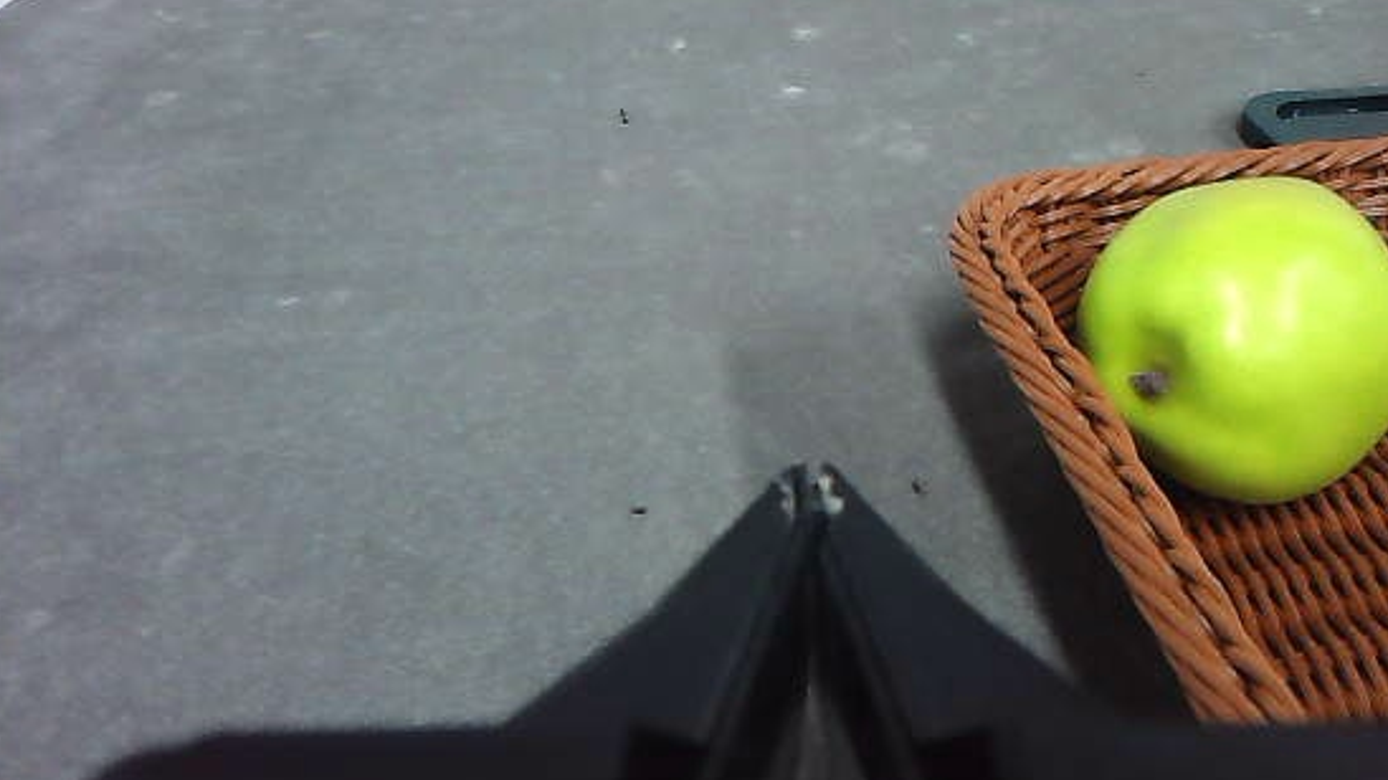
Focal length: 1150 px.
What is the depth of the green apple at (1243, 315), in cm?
25.1
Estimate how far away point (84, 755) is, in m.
0.242
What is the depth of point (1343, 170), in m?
0.319
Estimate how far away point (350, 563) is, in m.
0.286
